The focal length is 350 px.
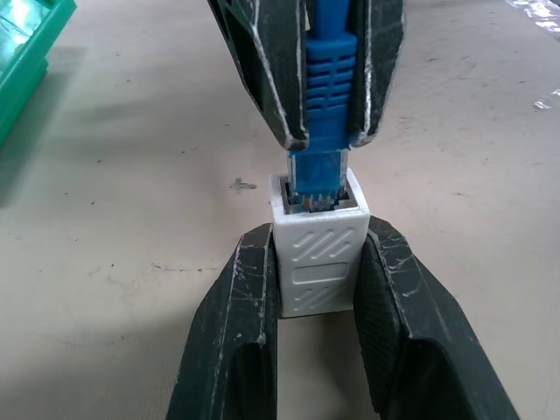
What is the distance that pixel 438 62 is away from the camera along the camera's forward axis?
0.160 m

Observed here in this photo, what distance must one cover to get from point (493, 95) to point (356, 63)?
11.5cm

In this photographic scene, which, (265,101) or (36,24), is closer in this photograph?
(265,101)

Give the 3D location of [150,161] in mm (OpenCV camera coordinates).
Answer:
(-48, -19, 127)

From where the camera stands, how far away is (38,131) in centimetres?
14.6

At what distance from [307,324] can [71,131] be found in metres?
0.126

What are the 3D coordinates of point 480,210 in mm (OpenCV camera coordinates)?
(62, 0, 107)

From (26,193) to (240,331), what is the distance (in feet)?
0.355

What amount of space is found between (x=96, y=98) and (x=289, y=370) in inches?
5.76

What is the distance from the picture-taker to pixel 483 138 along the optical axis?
12.8 centimetres

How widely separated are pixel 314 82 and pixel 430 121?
93 millimetres

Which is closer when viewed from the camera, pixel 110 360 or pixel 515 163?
pixel 110 360

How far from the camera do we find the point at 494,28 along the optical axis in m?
0.176

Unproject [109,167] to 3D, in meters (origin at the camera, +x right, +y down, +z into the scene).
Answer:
(-0.063, -0.016, 0.127)

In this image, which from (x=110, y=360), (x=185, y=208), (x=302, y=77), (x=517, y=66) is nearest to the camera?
(x=302, y=77)

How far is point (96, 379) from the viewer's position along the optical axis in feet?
0.269

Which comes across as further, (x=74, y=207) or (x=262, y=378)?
(x=74, y=207)

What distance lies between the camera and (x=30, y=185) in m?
0.125

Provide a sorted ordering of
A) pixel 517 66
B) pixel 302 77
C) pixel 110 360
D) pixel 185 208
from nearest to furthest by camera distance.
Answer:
pixel 302 77 < pixel 110 360 < pixel 185 208 < pixel 517 66

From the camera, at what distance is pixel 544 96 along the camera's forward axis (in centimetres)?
14.1

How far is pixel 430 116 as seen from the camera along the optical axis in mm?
138

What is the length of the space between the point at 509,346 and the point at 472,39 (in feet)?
0.505

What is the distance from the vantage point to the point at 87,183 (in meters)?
0.123
